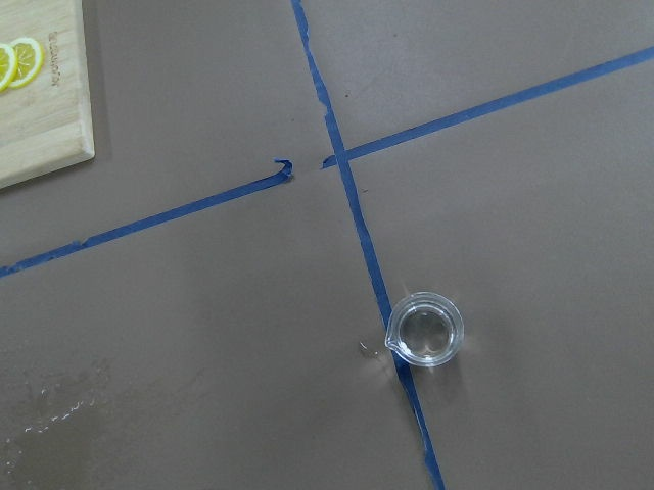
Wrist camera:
Out of the spot at pixel <604, 326> and the spot at pixel <164, 173>, which one is the farther away? Return JSON.
=> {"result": "spot at pixel <164, 173>"}
Check which of the spot at pixel <528, 427> and the spot at pixel <428, 48> is farther from the camera. Return JSON.
=> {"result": "spot at pixel <428, 48>"}
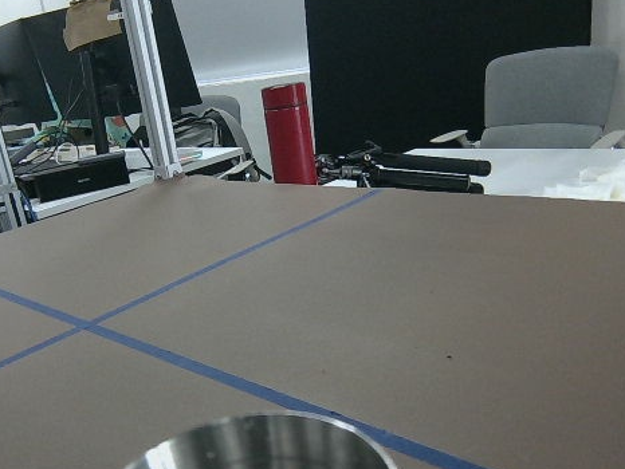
Out of the spot at pixel <78, 165> and the spot at pixel <513, 43>, which one is the farther away? Return JSON.
=> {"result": "spot at pixel <513, 43>"}
Check which of the spot at pixel <161, 389> and the spot at pixel <380, 460> is farther from the camera. Return JSON.
=> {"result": "spot at pixel <161, 389>"}
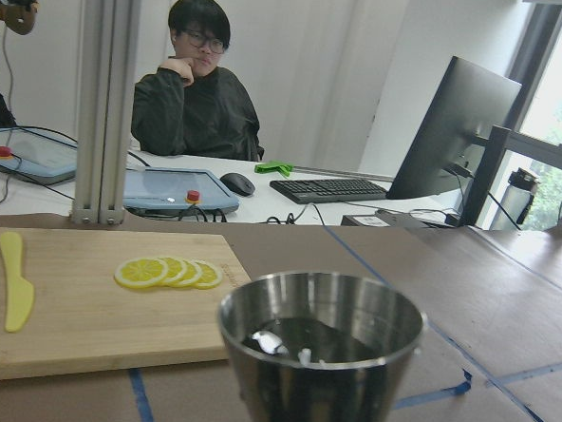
Out of the spot at pixel <386, 32> and the spot at pixel <168, 275>, which one is the farther away? Return JSON.
=> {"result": "spot at pixel <386, 32>"}
Check which of the spot at pixel <526, 176> and the spot at pixel <67, 307> is farther from the camera. Return JSON.
=> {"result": "spot at pixel <526, 176>"}
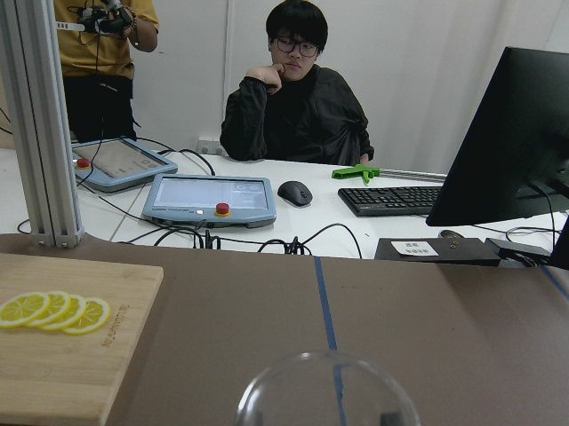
Out of the spot at pixel <385, 262> and the spot at pixel <185, 98>, which one is the farther away? Return JSON.
=> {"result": "spot at pixel <185, 98>"}
Check which of the spot at pixel <102, 19> and the spot at pixel <181, 282> is farther from the camera. Return JSON.
=> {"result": "spot at pixel <102, 19>"}
